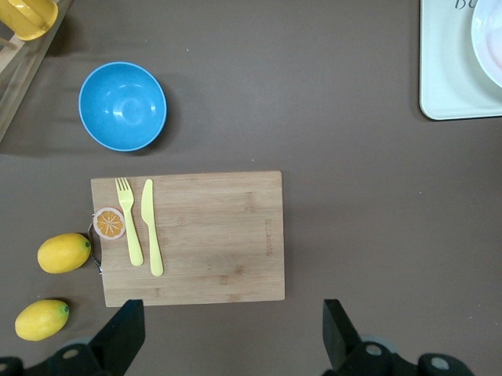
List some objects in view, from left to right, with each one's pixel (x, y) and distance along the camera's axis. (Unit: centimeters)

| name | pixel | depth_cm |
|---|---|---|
| wooden rack | [20, 61] | 47.7 |
| yellow lemon | [41, 319] | 51.3 |
| yellow lemon | [63, 253] | 49.8 |
| orange slice | [108, 222] | 52.8 |
| blue bowl | [121, 106] | 50.5 |
| yellow fork | [125, 196] | 52.2 |
| yellow knife | [147, 213] | 52.9 |
| wooden cutting board | [220, 235] | 53.8 |
| white tray | [453, 84] | 52.0 |

